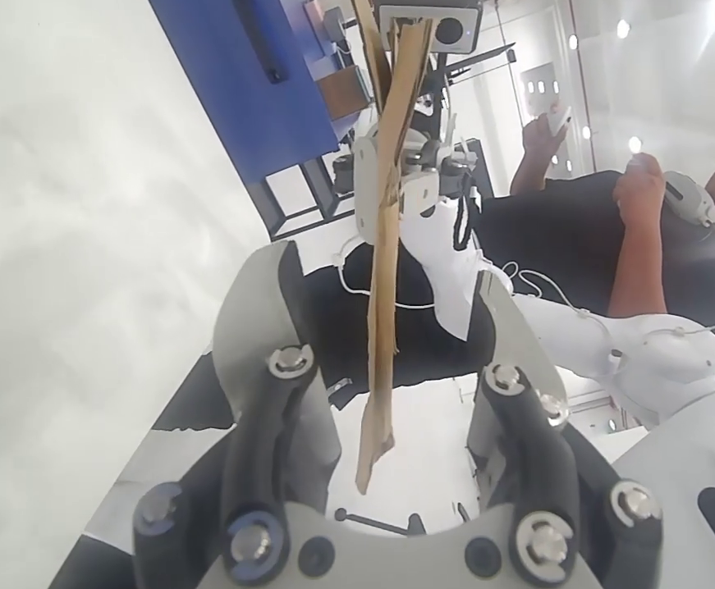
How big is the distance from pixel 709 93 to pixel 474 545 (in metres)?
6.324

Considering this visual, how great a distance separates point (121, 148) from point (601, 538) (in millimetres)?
498

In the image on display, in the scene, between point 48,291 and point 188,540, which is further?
point 48,291

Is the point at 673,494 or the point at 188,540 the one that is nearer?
the point at 188,540

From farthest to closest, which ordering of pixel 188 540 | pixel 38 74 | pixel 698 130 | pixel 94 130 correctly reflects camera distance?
pixel 698 130, pixel 94 130, pixel 38 74, pixel 188 540

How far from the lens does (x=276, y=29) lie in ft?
2.051

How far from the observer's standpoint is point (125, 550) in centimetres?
64.7

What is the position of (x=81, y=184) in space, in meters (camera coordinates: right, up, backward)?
(-0.242, 0.096, -0.363)

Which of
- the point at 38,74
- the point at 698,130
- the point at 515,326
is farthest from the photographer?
the point at 698,130

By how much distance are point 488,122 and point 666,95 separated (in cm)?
239.9

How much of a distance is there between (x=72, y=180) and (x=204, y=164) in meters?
0.225

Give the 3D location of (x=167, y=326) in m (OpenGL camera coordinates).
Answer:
(-0.187, -0.032, -0.412)

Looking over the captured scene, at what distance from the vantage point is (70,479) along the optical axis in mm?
281

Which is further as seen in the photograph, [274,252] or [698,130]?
[698,130]

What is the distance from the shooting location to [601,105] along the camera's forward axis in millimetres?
5657

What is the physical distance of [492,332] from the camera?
0.104 m

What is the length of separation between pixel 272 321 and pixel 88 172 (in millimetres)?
366

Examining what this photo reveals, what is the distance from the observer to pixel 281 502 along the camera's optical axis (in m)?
0.068

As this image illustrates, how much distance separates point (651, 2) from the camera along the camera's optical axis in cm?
447.4

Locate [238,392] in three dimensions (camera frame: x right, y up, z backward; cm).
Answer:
(-2.9, -2.4, -10.1)

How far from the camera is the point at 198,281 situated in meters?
0.478

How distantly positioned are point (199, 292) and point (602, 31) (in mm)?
7363

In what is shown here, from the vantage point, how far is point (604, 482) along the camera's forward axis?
0.223 ft
